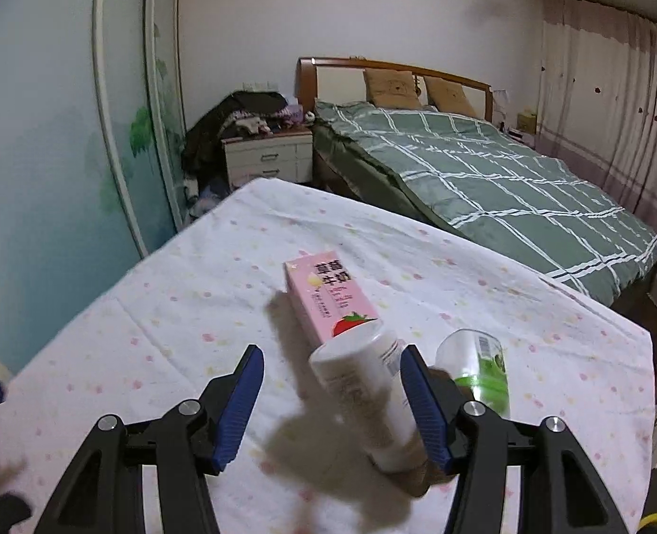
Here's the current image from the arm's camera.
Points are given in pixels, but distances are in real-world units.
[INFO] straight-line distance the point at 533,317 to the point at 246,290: 0.3 m
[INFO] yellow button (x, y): no yellow button in this image
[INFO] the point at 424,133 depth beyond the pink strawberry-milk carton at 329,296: 1.4 m
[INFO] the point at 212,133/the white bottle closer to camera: the white bottle
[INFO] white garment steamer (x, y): not found
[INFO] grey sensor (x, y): no grey sensor in view
